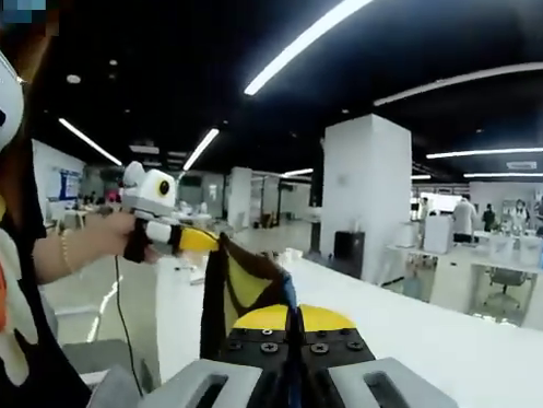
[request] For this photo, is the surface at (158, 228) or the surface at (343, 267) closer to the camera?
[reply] the surface at (158, 228)
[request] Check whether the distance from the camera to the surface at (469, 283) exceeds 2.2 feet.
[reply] yes
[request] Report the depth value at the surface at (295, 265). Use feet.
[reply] 6 feet
